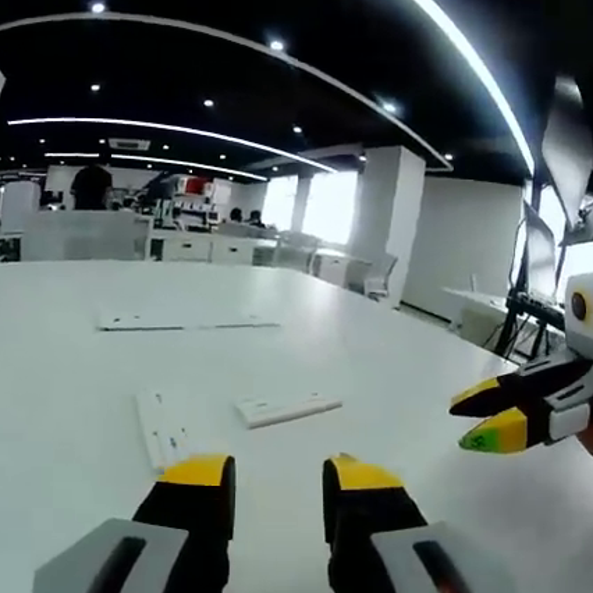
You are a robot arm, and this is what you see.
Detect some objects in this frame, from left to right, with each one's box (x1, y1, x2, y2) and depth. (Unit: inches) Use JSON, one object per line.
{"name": "white office chair", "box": [21, 210, 152, 260], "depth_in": 33.0}
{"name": "white cabinet", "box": [161, 234, 212, 263], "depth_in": 88.8}
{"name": "white cabinet", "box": [210, 235, 258, 266], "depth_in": 97.5}
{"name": "white office chair", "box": [273, 231, 320, 274], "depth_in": 110.1}
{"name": "white cabinet", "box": [317, 255, 349, 287], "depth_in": 126.9}
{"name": "white office chair", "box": [363, 253, 398, 301], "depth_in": 140.5}

